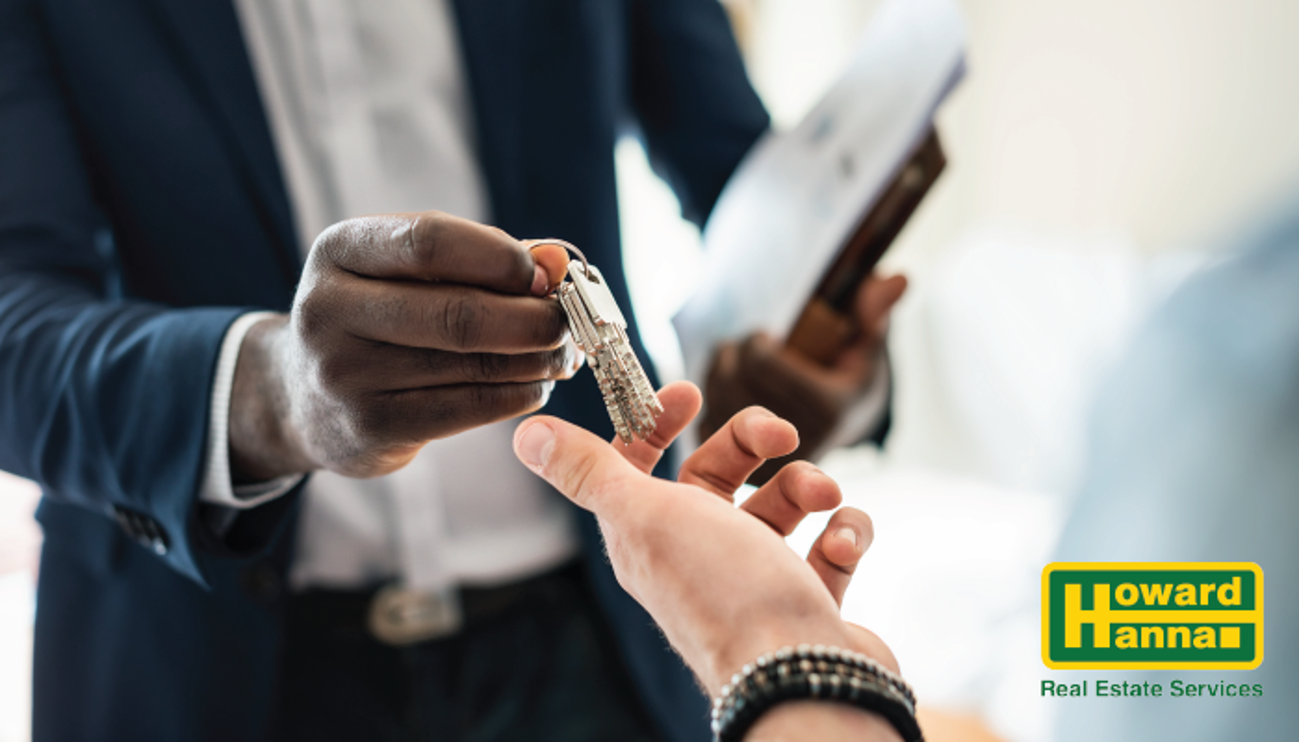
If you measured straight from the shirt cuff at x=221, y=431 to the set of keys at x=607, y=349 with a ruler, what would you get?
Roughly 19.0 cm.
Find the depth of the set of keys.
The camera is 30.9 cm from the set of keys.
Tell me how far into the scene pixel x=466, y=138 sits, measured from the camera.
Roughly 50.5 cm from the viewpoint.
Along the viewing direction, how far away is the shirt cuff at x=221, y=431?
Close to 37.6 cm.
